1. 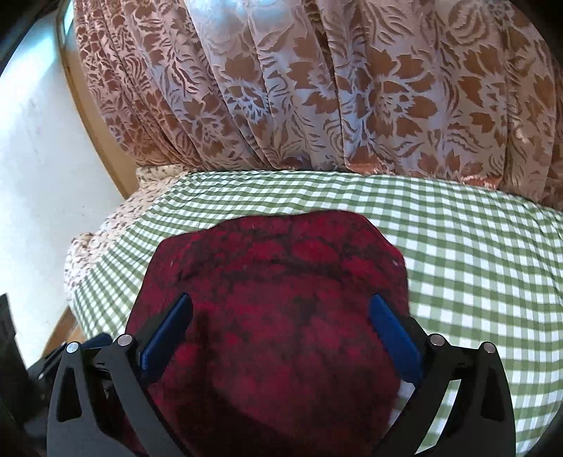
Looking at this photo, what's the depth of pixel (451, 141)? About 0.282m
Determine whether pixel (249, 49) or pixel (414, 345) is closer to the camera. Pixel (414, 345)
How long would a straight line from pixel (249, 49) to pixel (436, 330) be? About 0.483m
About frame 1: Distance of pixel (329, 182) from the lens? About 0.385m
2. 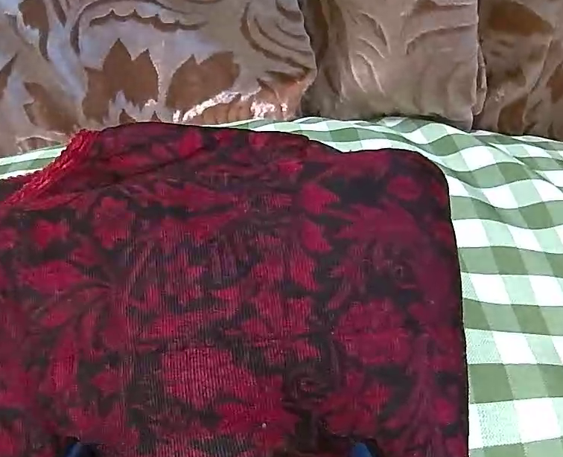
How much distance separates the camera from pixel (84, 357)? About 0.112m
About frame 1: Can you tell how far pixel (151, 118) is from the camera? About 0.516m
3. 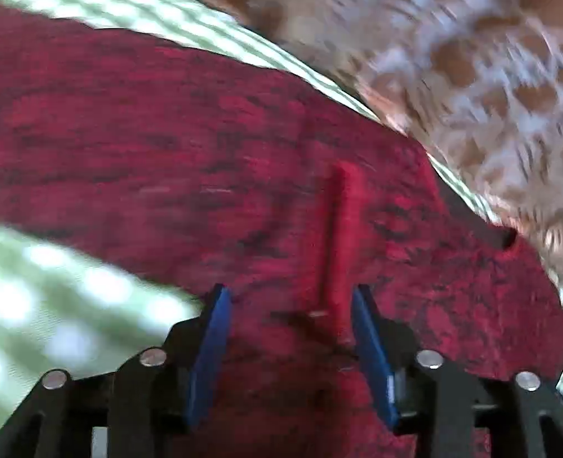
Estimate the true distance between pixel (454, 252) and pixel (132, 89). About 0.232m
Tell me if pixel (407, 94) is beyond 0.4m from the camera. No
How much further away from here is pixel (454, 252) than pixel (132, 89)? About 0.054m
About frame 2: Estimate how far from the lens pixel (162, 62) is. About 0.282m
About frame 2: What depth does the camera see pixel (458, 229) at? About 0.183m
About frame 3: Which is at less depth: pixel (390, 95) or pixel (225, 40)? Pixel (225, 40)
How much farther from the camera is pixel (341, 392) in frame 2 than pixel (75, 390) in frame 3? 0.043m
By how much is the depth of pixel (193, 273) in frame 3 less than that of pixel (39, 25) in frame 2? 0.095m
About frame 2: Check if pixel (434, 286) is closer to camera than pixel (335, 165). Yes
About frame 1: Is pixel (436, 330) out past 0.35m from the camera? No
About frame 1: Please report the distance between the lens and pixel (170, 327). About 0.081m
